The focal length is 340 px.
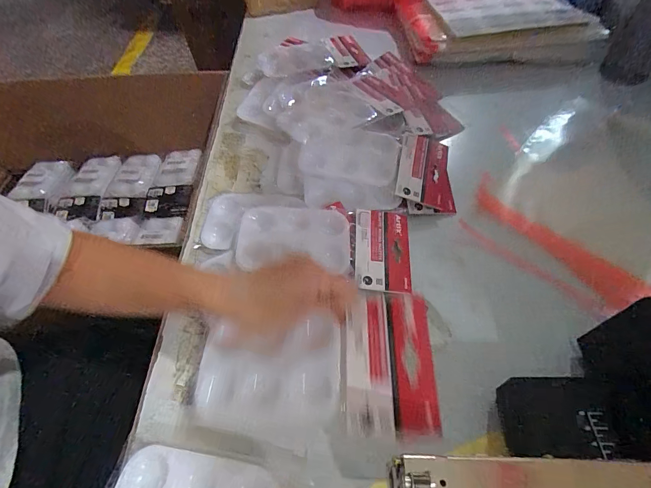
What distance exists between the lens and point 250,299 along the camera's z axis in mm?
280

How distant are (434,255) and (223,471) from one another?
291 mm

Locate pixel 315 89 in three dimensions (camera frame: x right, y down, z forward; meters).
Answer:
(-0.015, -0.235, 0.517)

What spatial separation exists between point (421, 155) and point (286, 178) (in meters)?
0.181

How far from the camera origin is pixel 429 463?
18.5 centimetres

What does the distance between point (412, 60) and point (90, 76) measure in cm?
63.9

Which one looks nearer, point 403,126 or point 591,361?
point 591,361

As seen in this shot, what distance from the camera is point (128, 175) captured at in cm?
73.6

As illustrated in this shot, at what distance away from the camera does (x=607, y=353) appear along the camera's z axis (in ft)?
0.874

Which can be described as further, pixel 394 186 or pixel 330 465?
pixel 394 186

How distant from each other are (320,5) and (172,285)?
2.997 ft

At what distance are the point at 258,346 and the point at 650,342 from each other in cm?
29.6

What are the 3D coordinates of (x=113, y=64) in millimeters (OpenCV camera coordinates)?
(-421, -355, 675)

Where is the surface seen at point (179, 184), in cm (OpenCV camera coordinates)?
(-30.9, -12.5, 72.1)

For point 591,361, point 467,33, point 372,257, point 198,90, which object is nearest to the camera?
point 591,361

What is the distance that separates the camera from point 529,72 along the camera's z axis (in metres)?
0.582

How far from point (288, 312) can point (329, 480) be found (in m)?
0.140

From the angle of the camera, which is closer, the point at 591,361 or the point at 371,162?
the point at 591,361

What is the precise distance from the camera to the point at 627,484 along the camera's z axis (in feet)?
0.606

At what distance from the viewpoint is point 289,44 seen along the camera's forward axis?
0.643 m

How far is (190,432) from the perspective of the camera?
29.6 cm

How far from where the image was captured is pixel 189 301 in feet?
0.955

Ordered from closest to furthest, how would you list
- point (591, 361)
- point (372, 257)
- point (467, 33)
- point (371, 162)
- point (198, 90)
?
point (591, 361) → point (372, 257) → point (371, 162) → point (467, 33) → point (198, 90)
